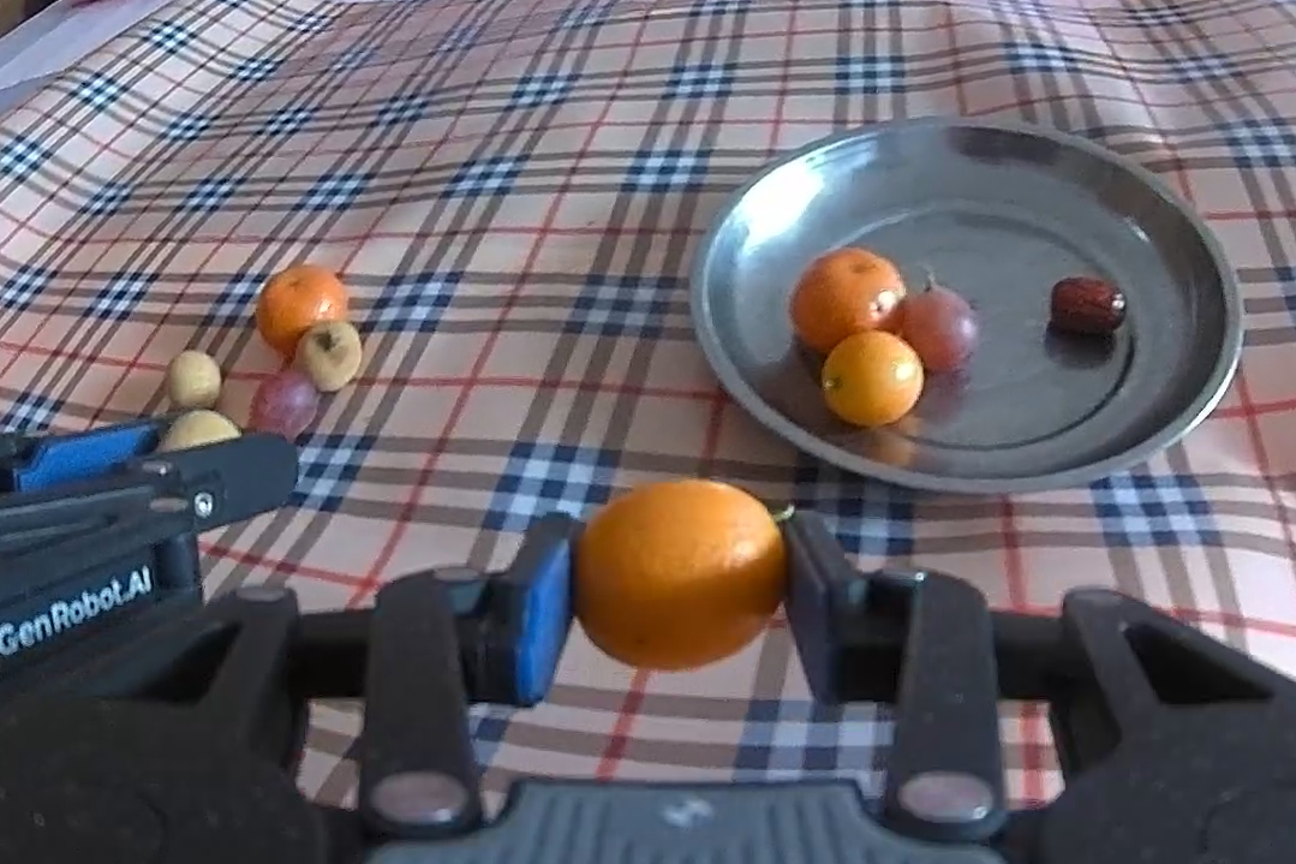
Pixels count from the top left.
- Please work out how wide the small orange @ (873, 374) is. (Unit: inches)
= 1.3
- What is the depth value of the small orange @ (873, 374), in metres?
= 0.293
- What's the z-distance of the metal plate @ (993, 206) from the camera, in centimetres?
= 38.6
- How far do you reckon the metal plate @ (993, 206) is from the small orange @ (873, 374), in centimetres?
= 13.9
